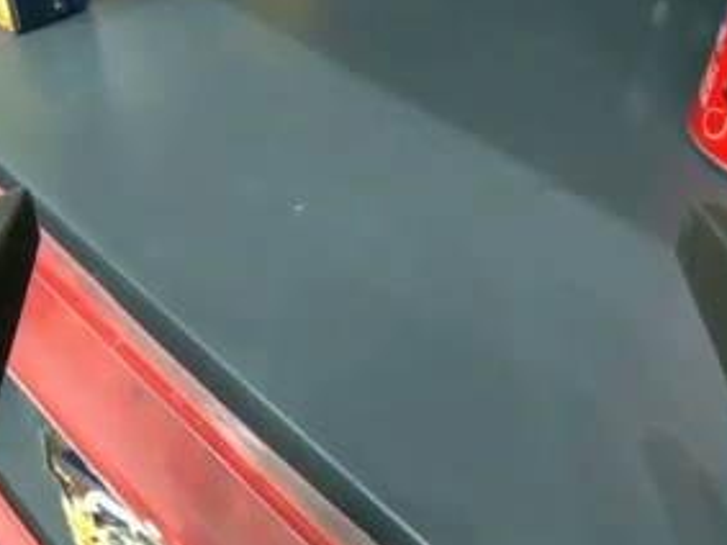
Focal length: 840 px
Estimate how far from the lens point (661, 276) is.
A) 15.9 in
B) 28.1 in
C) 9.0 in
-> C)
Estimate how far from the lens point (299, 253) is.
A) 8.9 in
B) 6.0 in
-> A)
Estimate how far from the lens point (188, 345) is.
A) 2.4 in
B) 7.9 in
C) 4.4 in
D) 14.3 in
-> B)
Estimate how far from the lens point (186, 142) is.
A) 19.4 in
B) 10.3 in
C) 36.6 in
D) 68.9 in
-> B)
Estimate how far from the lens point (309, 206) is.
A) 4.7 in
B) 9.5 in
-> B)
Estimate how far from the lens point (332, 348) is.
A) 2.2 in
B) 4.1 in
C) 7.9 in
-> C)
